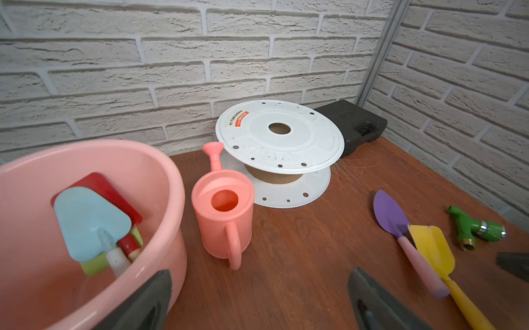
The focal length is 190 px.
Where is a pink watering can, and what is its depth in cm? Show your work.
Position in the image: (223, 194)
Endpoints: (192, 203), (252, 208)
Span in pixels = √((252 − 192)² + (208 − 203)²) = 60 px
Actual span ≈ 8.5 cm
Distance = focal length × actual span / span in pixels = 190 × 8.5 / 60 = 26.9 cm
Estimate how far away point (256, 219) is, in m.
0.385
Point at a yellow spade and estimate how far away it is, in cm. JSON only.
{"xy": [428, 237], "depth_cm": 36.7}
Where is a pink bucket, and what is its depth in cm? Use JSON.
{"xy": [140, 171], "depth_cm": 25.5}
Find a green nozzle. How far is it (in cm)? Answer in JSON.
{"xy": [467, 227], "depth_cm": 38.9}
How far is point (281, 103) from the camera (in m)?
0.535
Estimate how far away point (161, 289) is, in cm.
8.3
